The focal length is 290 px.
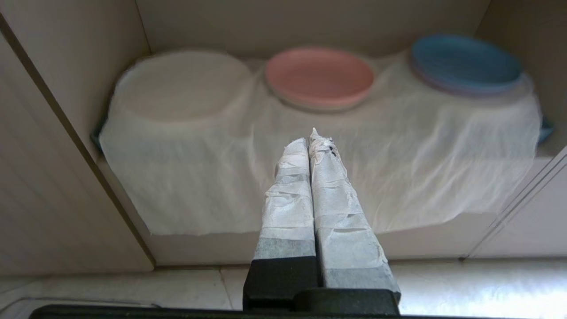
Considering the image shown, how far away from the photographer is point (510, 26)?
570 millimetres

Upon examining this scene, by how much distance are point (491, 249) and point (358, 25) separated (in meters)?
0.65

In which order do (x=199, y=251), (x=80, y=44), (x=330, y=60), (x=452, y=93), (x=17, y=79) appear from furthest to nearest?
(x=199, y=251), (x=330, y=60), (x=452, y=93), (x=80, y=44), (x=17, y=79)

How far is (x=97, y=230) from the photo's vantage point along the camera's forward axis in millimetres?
564

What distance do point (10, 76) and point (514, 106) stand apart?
28.30 inches

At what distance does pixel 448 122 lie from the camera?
0.46 meters

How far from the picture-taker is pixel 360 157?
18.24 inches

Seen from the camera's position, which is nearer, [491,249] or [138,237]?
[138,237]

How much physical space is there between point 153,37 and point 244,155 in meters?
0.41

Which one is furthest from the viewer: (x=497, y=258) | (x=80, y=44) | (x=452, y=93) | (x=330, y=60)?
(x=497, y=258)

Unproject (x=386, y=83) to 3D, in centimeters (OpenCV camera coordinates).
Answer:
(18.5, -14.2, 51.5)

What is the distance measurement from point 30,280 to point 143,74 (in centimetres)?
62.8

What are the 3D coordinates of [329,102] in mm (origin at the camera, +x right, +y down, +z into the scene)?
(69, -92, 440)

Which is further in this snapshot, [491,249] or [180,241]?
[491,249]

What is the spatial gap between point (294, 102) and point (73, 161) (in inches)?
13.93

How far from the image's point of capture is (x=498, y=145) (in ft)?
1.56

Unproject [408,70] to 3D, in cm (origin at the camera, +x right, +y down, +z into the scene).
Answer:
(23.6, -17.4, 54.1)

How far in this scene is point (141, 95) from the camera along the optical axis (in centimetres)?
48.0

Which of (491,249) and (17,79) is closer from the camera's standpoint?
(17,79)

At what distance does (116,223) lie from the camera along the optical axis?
1.806 feet

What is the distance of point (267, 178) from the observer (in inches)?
18.69

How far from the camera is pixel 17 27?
1.042ft

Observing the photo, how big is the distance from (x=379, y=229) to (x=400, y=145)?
0.20 meters
